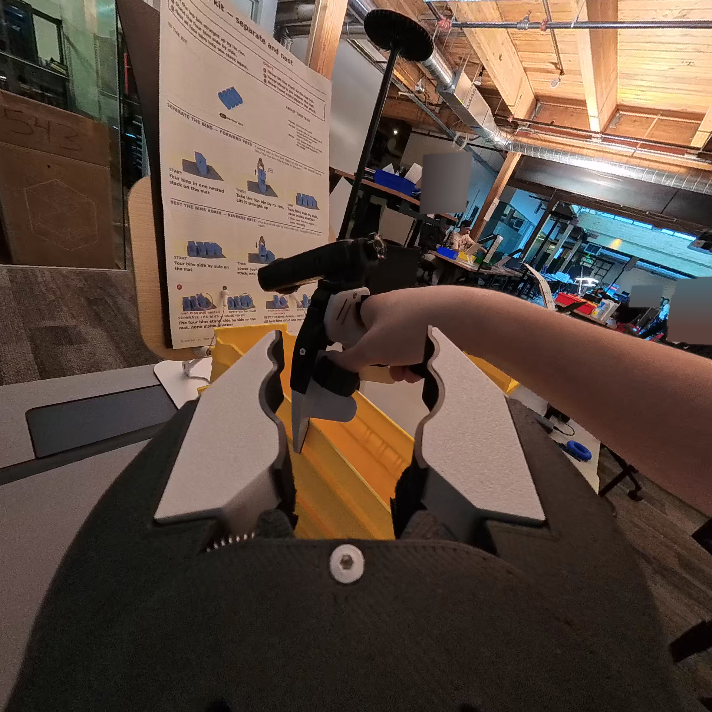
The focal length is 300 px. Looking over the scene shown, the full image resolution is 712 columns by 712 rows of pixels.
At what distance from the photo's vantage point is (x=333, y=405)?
9.98 inches

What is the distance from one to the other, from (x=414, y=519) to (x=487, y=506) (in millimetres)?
16

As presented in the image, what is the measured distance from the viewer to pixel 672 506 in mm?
2107

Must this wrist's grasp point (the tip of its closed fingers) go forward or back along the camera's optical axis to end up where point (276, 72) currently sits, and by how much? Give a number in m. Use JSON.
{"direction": "forward", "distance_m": 0.286}

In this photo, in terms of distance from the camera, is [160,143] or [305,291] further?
[305,291]

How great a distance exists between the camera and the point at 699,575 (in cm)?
163.2

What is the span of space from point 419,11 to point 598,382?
227.30 inches

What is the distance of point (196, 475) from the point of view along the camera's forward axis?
6.9 centimetres

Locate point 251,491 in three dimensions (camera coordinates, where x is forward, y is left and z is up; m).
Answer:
(0.066, 0.023, -0.030)

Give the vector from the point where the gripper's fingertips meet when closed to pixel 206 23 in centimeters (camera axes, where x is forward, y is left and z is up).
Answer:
(20.6, 17.9, 38.5)

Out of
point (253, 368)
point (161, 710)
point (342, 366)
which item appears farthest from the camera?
point (342, 366)

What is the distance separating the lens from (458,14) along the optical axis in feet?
10.351

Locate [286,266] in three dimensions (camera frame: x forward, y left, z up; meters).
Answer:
(0.272, 0.063, 0.082)

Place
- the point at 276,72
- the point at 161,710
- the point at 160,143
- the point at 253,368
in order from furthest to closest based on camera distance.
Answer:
the point at 276,72 → the point at 160,143 → the point at 253,368 → the point at 161,710

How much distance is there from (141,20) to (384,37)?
1.956 meters

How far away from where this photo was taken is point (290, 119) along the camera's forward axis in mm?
468

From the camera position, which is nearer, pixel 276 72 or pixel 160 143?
pixel 160 143

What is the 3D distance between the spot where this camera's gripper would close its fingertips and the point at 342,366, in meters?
0.096

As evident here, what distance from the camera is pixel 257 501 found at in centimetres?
6.8

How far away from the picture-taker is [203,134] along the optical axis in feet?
1.244

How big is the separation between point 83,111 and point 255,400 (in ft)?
15.412

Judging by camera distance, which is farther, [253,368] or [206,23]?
[206,23]

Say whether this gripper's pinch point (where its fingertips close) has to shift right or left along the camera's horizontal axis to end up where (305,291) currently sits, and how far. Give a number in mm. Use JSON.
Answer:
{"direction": "left", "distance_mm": 93}

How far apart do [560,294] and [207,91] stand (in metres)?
4.306

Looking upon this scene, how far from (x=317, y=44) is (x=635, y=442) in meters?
3.404

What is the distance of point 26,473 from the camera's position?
1.142ft

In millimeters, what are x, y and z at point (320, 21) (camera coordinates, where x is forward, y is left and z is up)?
(2327, 273, 2607)
